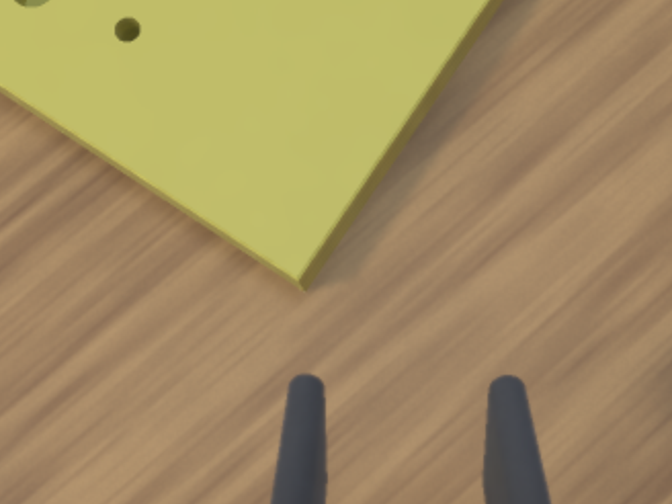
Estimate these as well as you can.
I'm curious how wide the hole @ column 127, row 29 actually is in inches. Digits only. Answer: 0.2
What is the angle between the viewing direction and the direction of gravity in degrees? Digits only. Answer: 12
